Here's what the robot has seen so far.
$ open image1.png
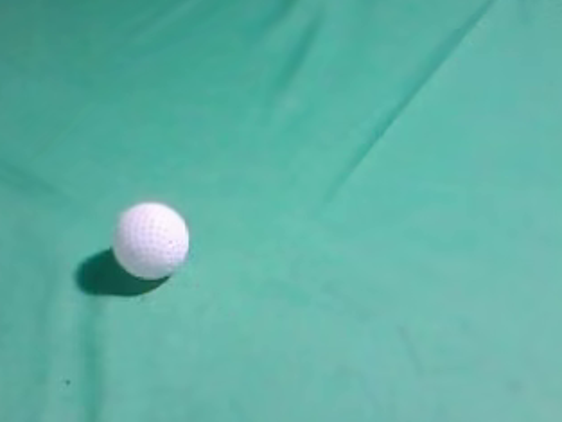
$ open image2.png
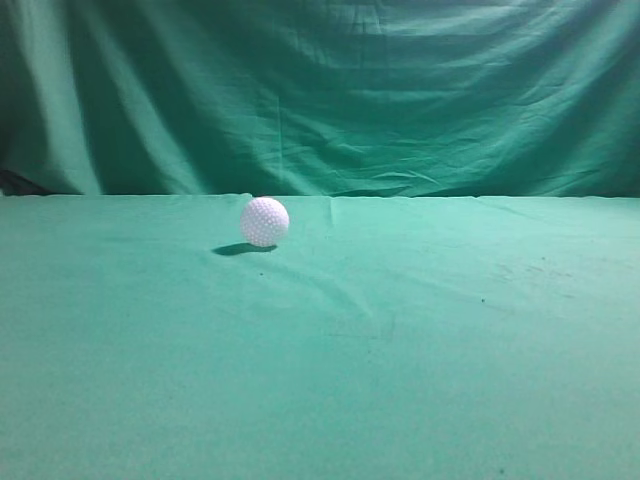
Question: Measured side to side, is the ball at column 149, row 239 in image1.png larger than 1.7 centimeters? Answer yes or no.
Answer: Yes.

